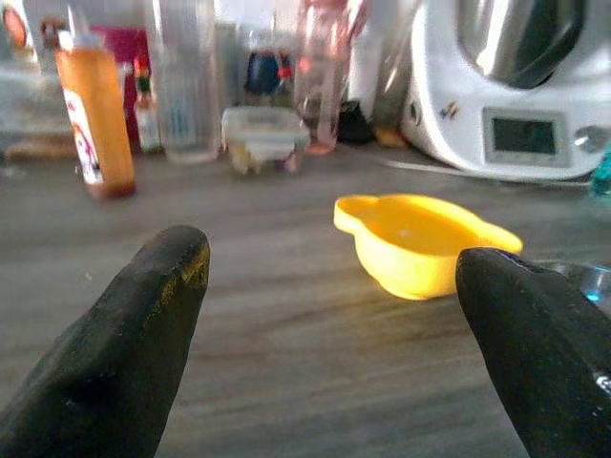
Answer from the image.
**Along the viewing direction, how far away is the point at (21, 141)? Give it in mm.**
It's roughly 503mm from the lens.

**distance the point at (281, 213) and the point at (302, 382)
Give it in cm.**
Approximately 22.3cm.

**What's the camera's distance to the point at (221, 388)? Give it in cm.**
The depth is 22.4cm.

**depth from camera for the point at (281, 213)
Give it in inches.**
Roughly 16.7in from the viewpoint.

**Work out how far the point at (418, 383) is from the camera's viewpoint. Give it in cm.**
About 23.6cm.

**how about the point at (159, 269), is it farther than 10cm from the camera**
no

